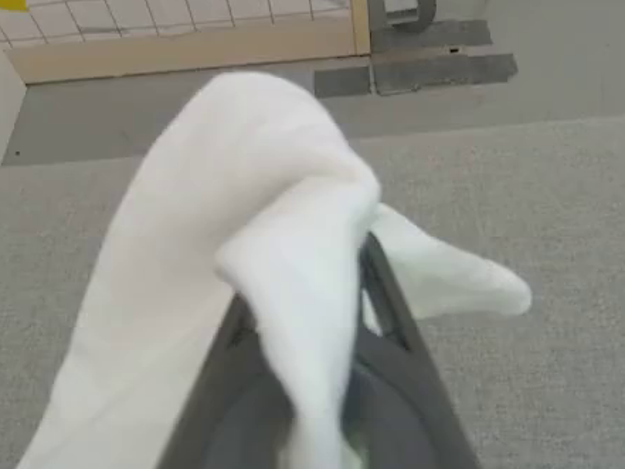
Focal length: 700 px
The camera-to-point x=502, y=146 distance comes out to 334 millimetres.
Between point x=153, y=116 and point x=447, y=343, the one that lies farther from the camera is point x=153, y=116.
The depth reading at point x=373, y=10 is 891 millimetres.
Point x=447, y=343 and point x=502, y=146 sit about 111 millimetres from each other.
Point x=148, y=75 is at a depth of 923 millimetres.
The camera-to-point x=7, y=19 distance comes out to 838 millimetres.
